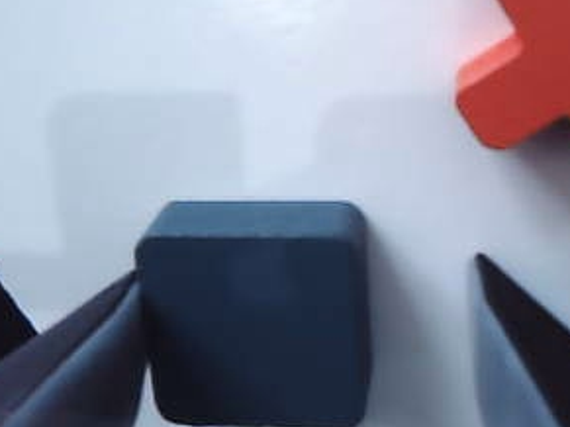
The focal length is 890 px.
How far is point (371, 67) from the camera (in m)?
0.128
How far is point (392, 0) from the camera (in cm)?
12.5
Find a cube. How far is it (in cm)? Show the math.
Pixel: (255, 284)
Edges: (145, 315), (367, 315)
Size in pixels = 367 − 145 = 222 px
True size ≈ 2.9 cm
Distance from the camera = focal length × true size ÷ size in pixels = 890 × 2.9 ÷ 222 = 11.6 cm
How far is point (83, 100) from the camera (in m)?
0.134
